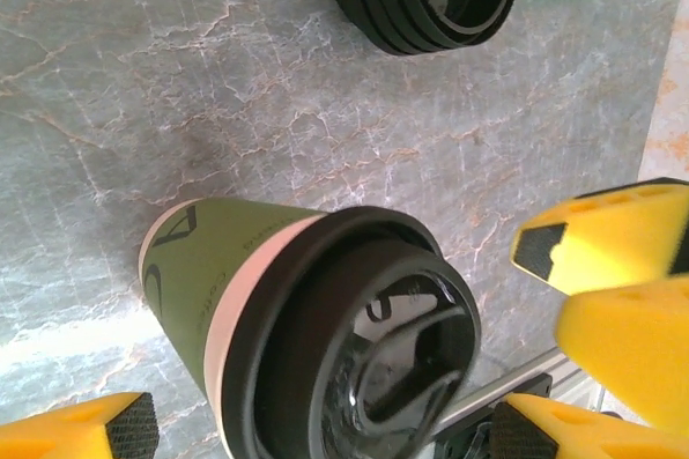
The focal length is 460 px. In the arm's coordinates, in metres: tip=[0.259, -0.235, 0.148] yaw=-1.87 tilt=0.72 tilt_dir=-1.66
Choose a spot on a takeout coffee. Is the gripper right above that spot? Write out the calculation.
Takeout coffee: at (325, 328)
Where the gripper would land: (291, 389)
Offset right in the picture ≈ 0.010 m
Offset up in the picture ≈ 0.011 m
Picture right, in the arm's axes = (cos(yaw), sin(yaw)) = (cos(-1.87), sin(-1.87)) = (-0.295, -0.956)
Picture up, in the arm's axes = (-sin(yaw), cos(yaw)) = (0.956, -0.295)
Move = offset right * picture right + offset up * picture up = 0.010 * (-0.295, -0.956) + 0.011 * (0.956, -0.295) = (0.008, -0.013) m
New position = tip + move = (0.259, -0.235) + (0.008, -0.013) = (0.267, -0.248) m
Distance to move = sqrt(0.008^2 + (-0.013)^2) = 0.015 m
Lined up (within 0.02 m)? 0.015 < 0.02, so yes
